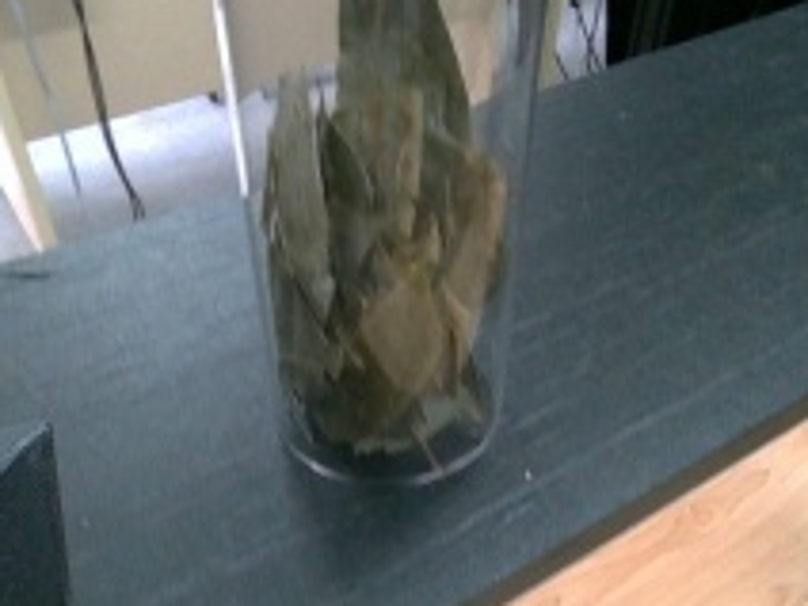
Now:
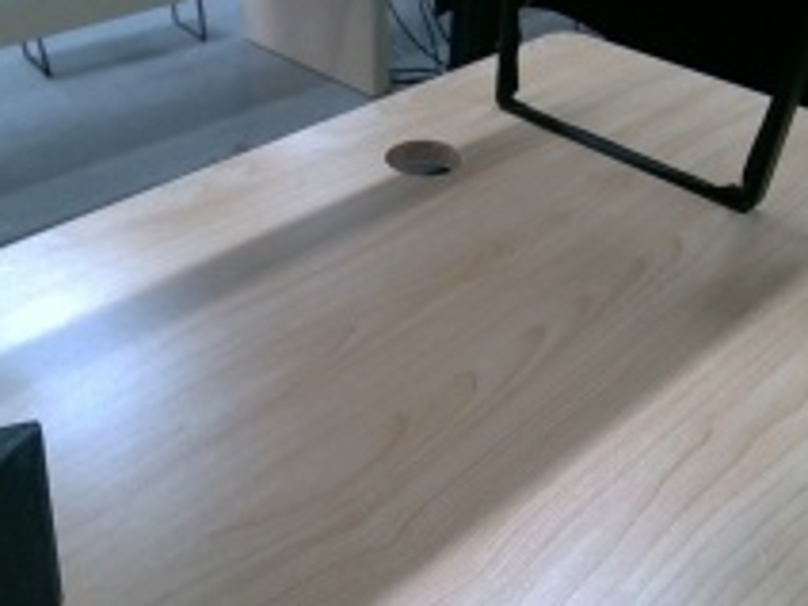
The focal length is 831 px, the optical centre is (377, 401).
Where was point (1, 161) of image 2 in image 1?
[168, 186]
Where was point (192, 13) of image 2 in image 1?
hidden
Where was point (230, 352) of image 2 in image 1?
out of view
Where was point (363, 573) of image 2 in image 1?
out of view
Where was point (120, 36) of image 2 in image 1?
hidden
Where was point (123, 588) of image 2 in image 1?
out of view
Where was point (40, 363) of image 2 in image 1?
out of view
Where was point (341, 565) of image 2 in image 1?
out of view
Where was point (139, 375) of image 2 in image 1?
out of view
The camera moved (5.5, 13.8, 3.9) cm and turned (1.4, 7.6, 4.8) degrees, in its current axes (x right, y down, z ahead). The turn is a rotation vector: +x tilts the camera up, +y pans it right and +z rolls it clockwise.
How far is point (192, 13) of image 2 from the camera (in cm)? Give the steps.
Same point in image 1: hidden, so can't triangulate
Estimated depth ≈ 259.6 cm
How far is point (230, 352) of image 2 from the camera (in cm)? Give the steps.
Same point in image 1: out of view, so can't triangulate
Estimated depth ≈ 37.5 cm
